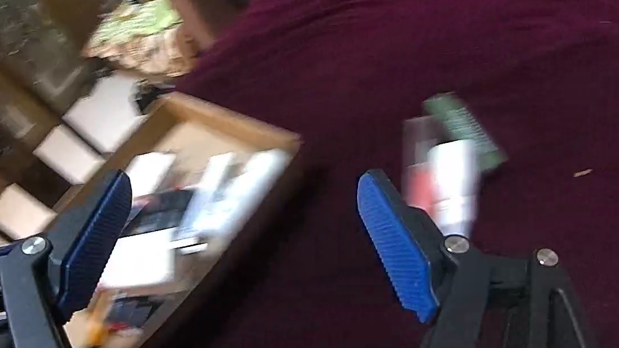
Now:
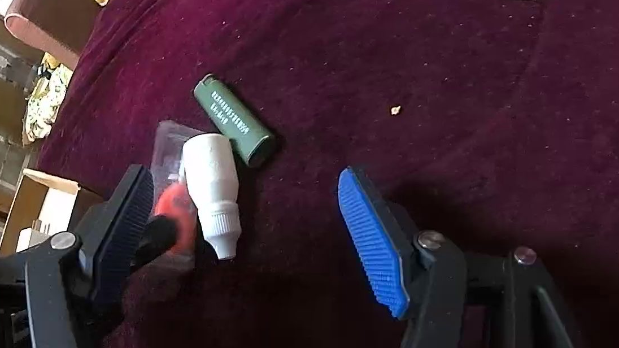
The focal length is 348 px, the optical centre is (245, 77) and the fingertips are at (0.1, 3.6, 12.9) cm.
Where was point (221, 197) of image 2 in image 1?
[469, 194]
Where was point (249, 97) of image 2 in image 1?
[485, 123]
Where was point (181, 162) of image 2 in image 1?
[434, 155]
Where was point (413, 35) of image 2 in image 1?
[599, 129]
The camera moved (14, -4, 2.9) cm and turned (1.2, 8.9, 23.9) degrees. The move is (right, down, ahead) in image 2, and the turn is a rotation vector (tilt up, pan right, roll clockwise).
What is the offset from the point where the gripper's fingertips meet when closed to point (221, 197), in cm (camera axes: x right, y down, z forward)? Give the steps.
Match in image 1: (469, 194)
Lens distortion: too large to triangulate
Depth by eye ~ 16.4 cm
Right of the camera ~ -1.2 cm
Down from the camera ~ 5.9 cm
Offset = (right, down, depth) - fingertips = (-1.2, 5.9, 16.4) - (0.1, 3.6, 12.9) = (-1.3, 2.3, 3.5) cm
Between the fingers? no
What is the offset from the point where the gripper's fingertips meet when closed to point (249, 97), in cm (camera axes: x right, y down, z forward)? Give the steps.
Match in image 1: (485, 123)
Lens distortion: too large to triangulate
Depth by eye ~ 21.3 cm
Right of the camera = (x - centre x) * depth / focal length = (249 - 245) * 21.3 / 348 = 0.2 cm
Down from the camera = (y - centre y) * depth / focal length = (97 - 77) * 21.3 / 348 = 1.2 cm
Offset = (right, down, depth) - fingertips = (0.2, 1.2, 21.3) - (0.1, 3.6, 12.9) = (0.1, -2.4, 8.4) cm
Between the fingers? no
